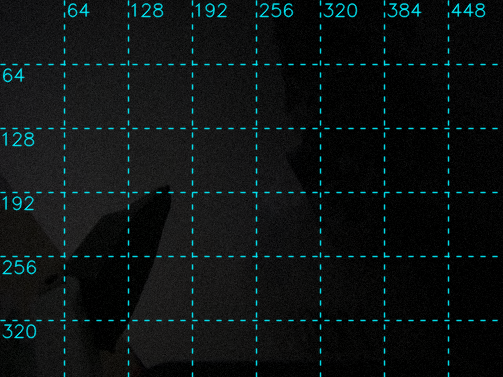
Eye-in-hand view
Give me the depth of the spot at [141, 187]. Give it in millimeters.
344 millimeters

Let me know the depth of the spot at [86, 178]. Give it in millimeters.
419 millimeters

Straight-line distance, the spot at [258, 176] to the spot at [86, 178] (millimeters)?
335 millimeters

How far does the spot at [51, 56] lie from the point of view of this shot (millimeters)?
331 millimeters

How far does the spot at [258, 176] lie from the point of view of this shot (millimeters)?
232 millimeters

